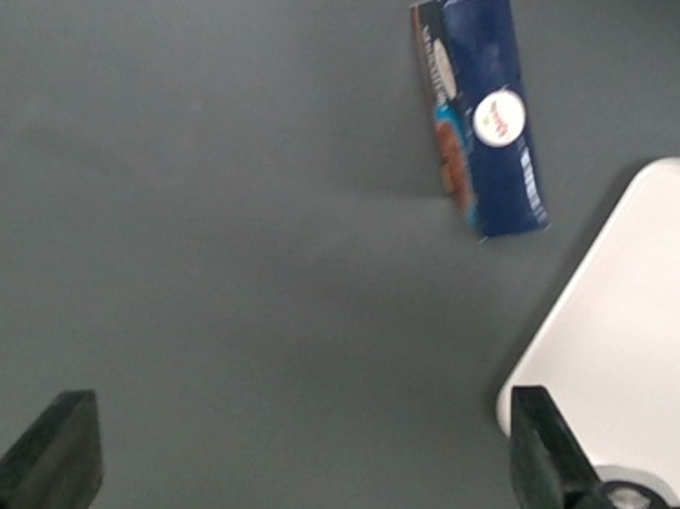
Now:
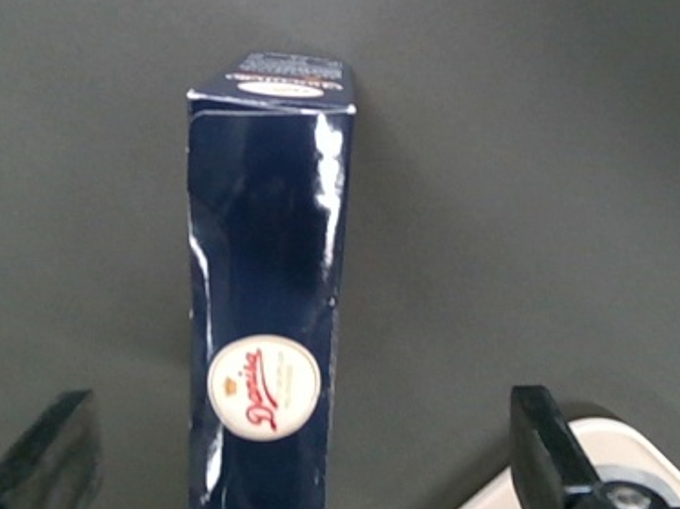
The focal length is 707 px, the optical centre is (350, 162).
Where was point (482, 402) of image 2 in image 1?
[589, 177]
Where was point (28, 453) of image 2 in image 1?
on the gripper
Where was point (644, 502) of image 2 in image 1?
on the gripper
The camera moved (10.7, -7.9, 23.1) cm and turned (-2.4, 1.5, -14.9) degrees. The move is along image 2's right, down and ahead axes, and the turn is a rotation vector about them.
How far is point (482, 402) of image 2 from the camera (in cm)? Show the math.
Match in image 1: (589, 177)
Lens distortion: small
With the camera's turn undone = (589, 177) rotated by (2.4, -1.5, 14.9) degrees = (560, 206)
Disparity in y = 206 - 402 = -196 px
Pixels from centre = 206 - 162 = 44 px
Depth = (focal length * move down - pixels from centre * move ahead) / disparity = (707 * (-7.9) - 44 * 23.1) / (-196) = (-5585.3 - 1016.4) / (-196) = -6601.7 / (-196) = 33.7 cm
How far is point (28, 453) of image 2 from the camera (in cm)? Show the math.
Match in image 1: it moves with the camera, so can't triangulate
Estimated depth ≈ 12.1 cm
